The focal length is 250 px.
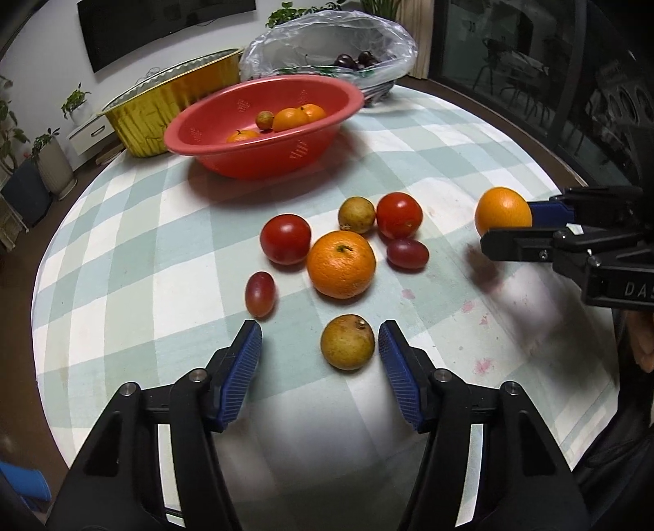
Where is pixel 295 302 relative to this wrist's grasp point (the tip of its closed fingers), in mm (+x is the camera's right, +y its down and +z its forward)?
(-14, -11, 17)

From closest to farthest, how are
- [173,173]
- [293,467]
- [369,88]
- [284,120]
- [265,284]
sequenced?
[293,467] < [265,284] < [284,120] < [173,173] < [369,88]

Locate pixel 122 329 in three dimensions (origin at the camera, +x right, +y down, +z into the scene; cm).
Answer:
(-14.2, 4.8, 13.8)

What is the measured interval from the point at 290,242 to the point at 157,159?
268 mm

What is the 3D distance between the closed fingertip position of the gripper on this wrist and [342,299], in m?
0.026

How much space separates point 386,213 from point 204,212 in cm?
14.7

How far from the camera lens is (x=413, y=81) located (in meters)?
1.881

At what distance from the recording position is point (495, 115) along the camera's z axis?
4.996 feet

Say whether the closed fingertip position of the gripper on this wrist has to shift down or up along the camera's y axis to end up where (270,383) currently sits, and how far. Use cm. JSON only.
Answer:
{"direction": "down", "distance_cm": 2.9}

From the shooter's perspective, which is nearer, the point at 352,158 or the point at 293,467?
the point at 293,467

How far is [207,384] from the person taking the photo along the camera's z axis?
70mm

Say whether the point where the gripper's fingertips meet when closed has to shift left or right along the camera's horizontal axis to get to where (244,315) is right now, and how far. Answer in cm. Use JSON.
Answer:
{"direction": "left", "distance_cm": 4.4}

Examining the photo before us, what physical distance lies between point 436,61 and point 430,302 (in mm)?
2944

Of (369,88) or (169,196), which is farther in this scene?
(369,88)

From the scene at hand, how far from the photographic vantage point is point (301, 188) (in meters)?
0.205

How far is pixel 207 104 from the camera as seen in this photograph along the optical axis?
23.4 cm

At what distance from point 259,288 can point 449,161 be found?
0.746ft

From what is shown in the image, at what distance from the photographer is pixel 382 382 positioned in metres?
0.118

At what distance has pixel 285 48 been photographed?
0.297 meters

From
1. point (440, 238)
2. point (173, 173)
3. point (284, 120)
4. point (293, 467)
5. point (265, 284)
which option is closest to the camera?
point (293, 467)

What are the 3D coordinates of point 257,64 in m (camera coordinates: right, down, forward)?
(-0.083, -0.266, 0.256)

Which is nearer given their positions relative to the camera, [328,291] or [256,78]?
[328,291]

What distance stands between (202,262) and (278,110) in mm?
224

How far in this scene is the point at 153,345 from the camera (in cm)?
13.2

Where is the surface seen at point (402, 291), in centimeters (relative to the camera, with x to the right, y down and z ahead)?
(5.1, 1.8, 14.8)

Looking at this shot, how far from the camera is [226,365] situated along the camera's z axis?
0.081 m

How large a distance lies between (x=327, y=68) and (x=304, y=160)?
16.2 cm
